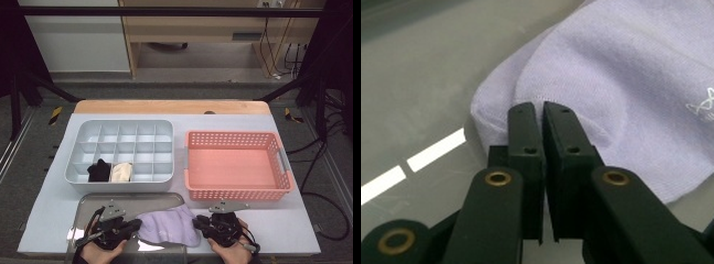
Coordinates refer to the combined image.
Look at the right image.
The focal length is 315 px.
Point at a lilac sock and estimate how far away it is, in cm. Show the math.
Position in the image: (648, 68)
Edge pixels: (567, 19), (705, 178)
Size in pixels = sqrt((705 - 567)^2 + (178 - 19)^2) = 211 px
Physical size: about 7.8 cm
Distance = focal length * physical size / size in pixels = 315 * 7.8 / 211 = 11.6 cm
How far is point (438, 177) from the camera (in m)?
0.114
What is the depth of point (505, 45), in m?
0.149
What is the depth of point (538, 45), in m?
0.129
